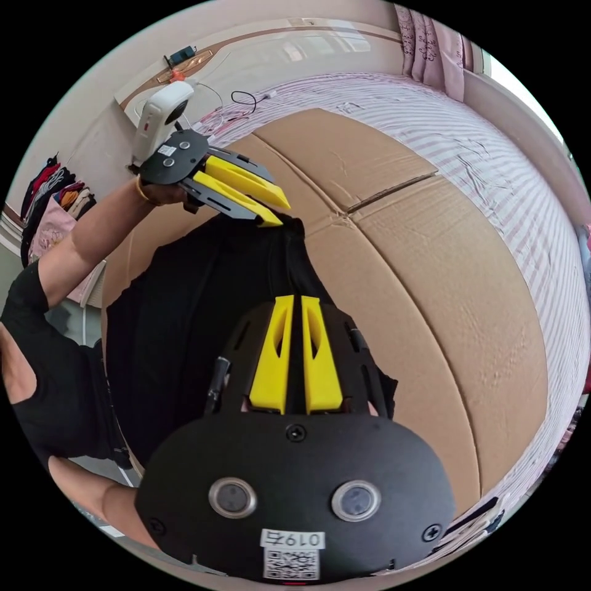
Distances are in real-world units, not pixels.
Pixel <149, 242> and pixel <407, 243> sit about 72.5 centimeters from each other.
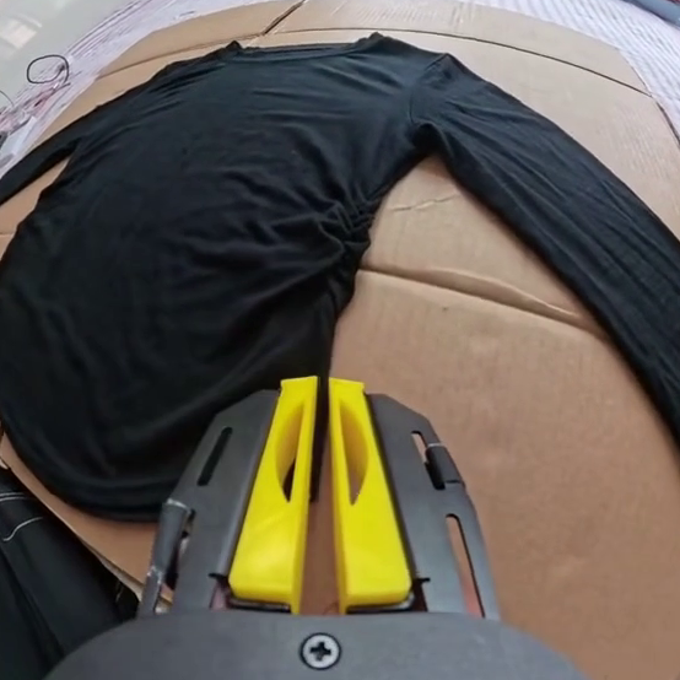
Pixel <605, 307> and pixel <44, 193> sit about 82.6 centimeters from each other.
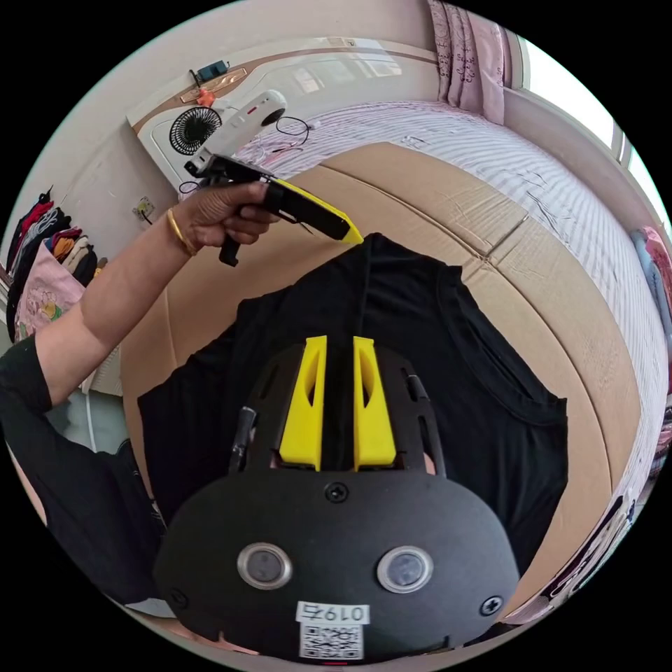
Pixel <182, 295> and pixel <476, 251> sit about 69.6 centimeters from each other.
